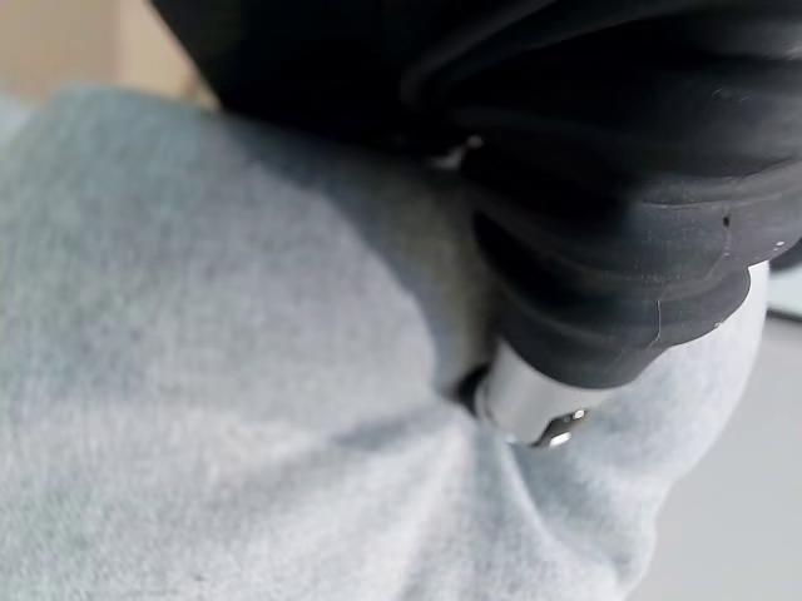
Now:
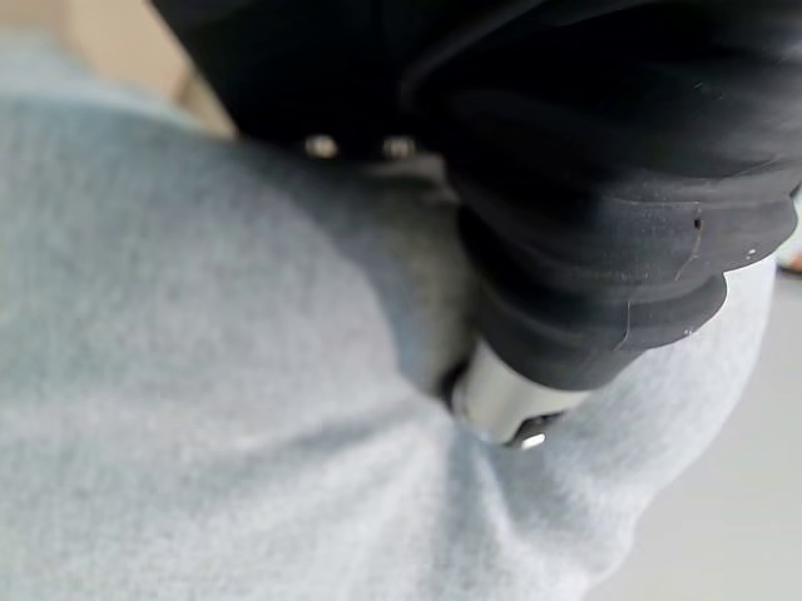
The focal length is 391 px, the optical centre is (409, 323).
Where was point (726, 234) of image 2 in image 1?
moved
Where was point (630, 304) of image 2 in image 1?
moved
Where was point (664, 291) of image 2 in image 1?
moved
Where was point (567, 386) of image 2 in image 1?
on the gripper
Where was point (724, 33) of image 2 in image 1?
on the gripper
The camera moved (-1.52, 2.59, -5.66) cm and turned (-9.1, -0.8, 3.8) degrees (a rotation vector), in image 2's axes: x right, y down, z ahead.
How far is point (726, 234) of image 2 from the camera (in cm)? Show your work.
Match in image 1: it moved, so can't triangulate
Estimated depth ≈ 6.2 cm
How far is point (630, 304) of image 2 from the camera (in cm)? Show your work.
Match in image 1: it moved, so can't triangulate
Estimated depth ≈ 6.2 cm
